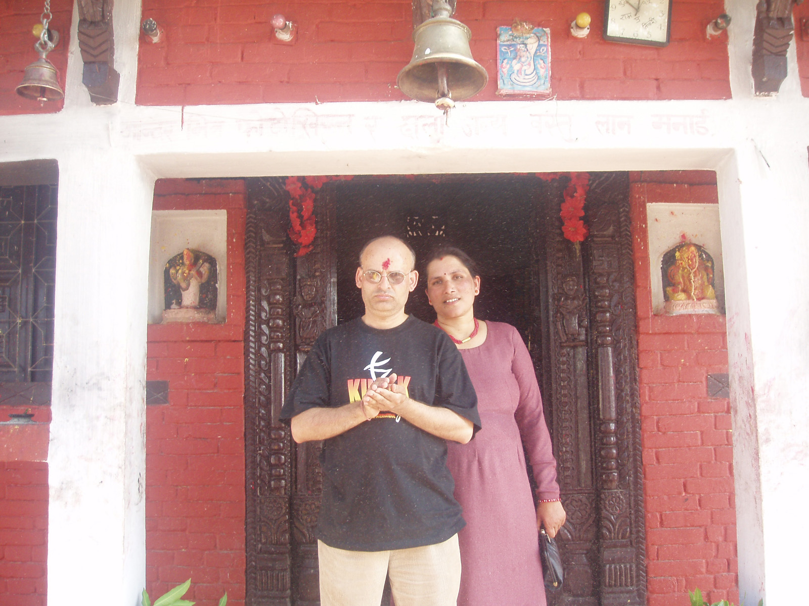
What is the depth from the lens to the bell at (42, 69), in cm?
221.5
